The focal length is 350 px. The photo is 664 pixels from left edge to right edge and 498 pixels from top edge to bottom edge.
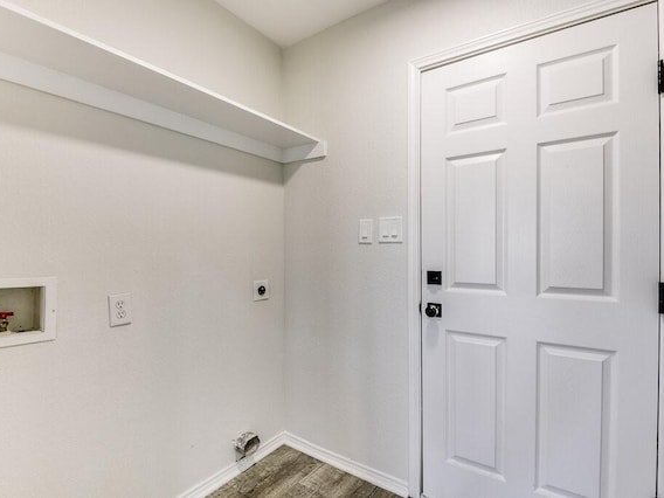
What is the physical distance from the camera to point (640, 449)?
4.15ft

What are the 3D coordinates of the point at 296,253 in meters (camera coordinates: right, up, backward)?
(-0.22, -0.02, -2.12)

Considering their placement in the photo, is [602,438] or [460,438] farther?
[460,438]

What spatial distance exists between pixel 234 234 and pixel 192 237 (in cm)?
25

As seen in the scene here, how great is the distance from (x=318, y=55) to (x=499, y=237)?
143 cm

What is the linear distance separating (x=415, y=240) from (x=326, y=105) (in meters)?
0.93

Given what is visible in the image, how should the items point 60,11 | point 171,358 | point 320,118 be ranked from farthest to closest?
point 320,118 → point 171,358 → point 60,11

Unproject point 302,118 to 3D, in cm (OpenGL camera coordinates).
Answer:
(-18, 78, -210)

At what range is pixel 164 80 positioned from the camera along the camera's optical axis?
1281mm

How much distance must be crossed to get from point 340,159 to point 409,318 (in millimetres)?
917

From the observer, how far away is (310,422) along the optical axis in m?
2.06

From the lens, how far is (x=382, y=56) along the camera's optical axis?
1.80m

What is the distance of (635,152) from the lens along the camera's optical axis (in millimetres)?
1269

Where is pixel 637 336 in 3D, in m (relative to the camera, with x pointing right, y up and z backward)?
(1.06, -0.30, -1.27)

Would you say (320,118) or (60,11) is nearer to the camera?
(60,11)

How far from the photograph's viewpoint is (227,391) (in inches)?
71.2

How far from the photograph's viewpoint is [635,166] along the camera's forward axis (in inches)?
50.0

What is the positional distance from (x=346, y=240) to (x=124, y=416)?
1.28 meters

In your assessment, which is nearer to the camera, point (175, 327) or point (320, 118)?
point (175, 327)

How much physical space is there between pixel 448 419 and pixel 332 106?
169 centimetres

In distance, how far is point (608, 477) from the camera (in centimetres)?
131

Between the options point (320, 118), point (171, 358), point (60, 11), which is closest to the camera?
point (60, 11)

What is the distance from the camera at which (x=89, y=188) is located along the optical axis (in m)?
1.30
